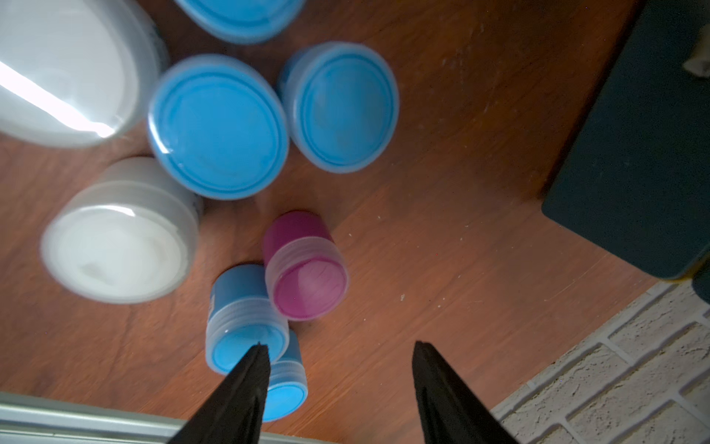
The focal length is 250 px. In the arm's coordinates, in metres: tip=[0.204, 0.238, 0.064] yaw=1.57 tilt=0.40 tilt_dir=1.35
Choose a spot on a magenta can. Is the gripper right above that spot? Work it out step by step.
Magenta can: at (307, 276)
Going straight down, the gripper lands at: (329, 316)
Error right in the image ≈ -0.008 m
Error up in the image ≈ 0.023 m
Image right, in the arm's axes = (cos(yaw), sin(yaw)) = (cos(1.57), sin(1.57)) = (0.001, 1.000)
Image up, in the arm's axes = (-sin(yaw), cos(yaw)) = (-1.000, 0.001)
Move = error right × image right + error up × image up = -0.008 × (0.001, 1.000) + 0.023 × (-1.000, 0.001) = (-0.023, -0.008) m
New position = tip + move = (0.204, 0.238) + (-0.023, -0.008) = (0.181, 0.230) m
Distance to move = √((-0.023)² + (-0.008)²) = 0.024 m
Lined up (within 0.02 m)? 0.024 ≥ 0.02, so no
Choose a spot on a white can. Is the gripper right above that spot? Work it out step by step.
White can: at (114, 238)
Going straight down, the gripper lands at: (329, 316)
Error right in the image ≈ -0.060 m
Error up in the image ≈ 0.053 m
Image right, in the arm's axes = (cos(yaw), sin(yaw)) = (cos(1.57), sin(1.57)) = (0.001, 1.000)
Image up, in the arm's axes = (-sin(yaw), cos(yaw)) = (-1.000, 0.001)
Move = error right × image right + error up × image up = -0.060 × (0.001, 1.000) + 0.053 × (-1.000, 0.001) = (-0.053, -0.060) m
New position = tip + move = (0.204, 0.238) + (-0.053, -0.060) = (0.151, 0.178) m
Distance to move = √((-0.053)² + (-0.060)²) = 0.080 m
Lined up (within 0.02 m)? 0.080 ≥ 0.02, so no
